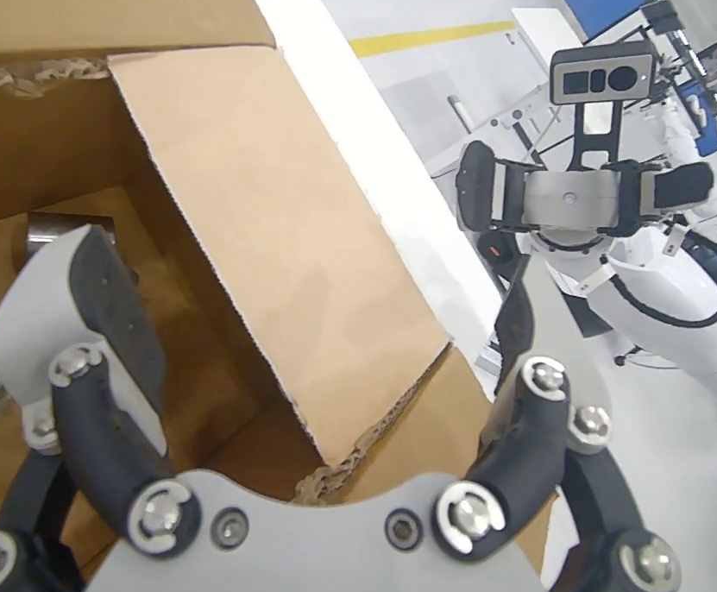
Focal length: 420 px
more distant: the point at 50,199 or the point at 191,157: the point at 50,199
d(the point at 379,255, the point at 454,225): 17.5 inches
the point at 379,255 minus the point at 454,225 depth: -16.2 inches
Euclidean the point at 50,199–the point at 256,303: 7.4 inches
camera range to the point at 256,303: 7.9 inches
